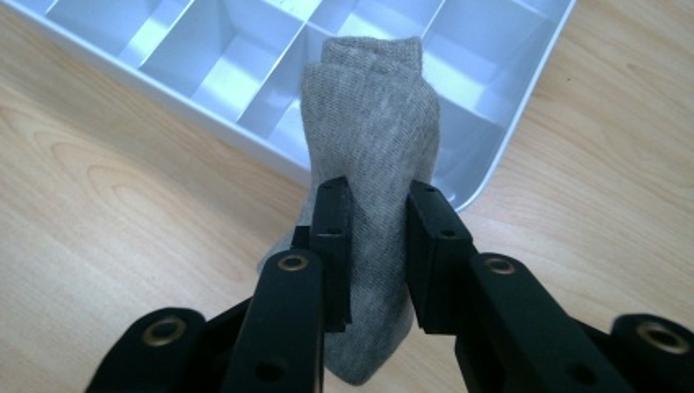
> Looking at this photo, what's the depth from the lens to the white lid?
I don't see any white lid in this image.
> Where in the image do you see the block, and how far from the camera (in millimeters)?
I can't find the block in this picture.
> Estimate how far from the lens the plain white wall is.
The camera can't see the plain white wall from here.
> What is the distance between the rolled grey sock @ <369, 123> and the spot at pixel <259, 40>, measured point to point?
Around 195 mm, point to point.
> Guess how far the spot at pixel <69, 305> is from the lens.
Depth: 215 mm.
